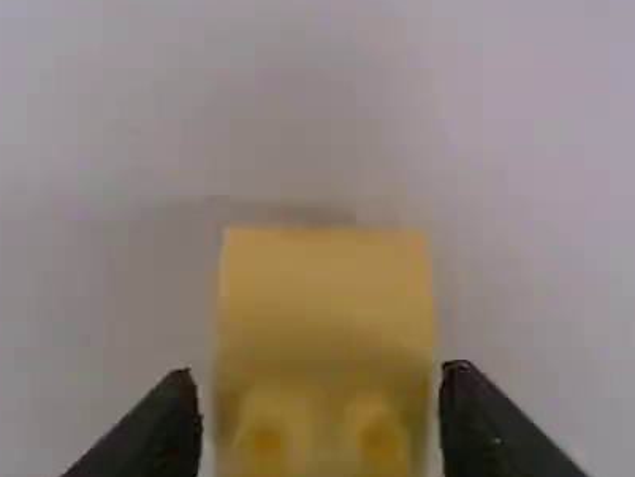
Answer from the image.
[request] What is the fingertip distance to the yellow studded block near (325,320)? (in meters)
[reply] Approx. 0.020 meters
